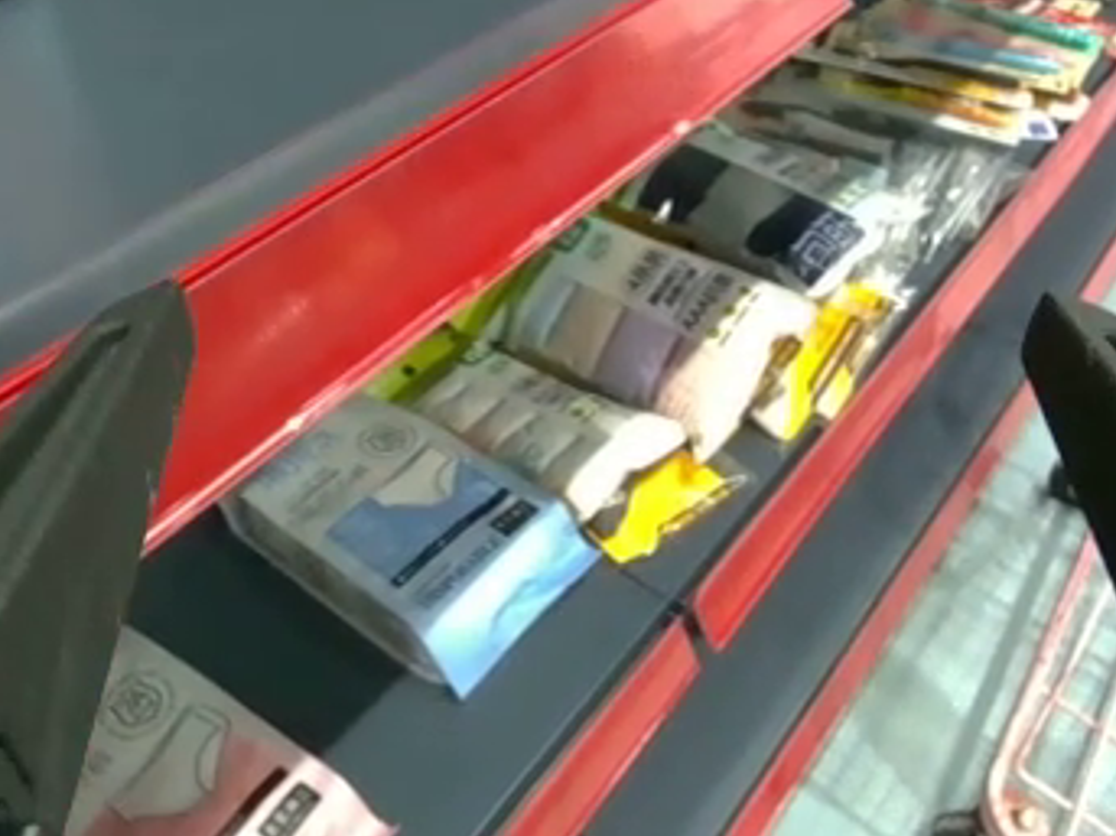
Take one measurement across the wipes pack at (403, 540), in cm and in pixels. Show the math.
Actual span: about 12.4 cm
Endpoints: (342, 617), (474, 452)
Apparent span = sqrt((474 - 342)^2 + (617 - 452)^2) = 211 px
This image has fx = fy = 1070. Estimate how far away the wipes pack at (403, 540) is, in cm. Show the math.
Distance from the camera = focal length * actual span / apparent span = 1070 * 12.4 / 211 = 62.9 cm
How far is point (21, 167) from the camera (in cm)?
20.6
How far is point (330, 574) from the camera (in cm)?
59.9
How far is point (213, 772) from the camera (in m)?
0.510
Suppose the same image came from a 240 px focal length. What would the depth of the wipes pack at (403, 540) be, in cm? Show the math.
Distance from the camera = focal length * actual span / apparent span = 240 * 12.4 / 211 = 14.1 cm
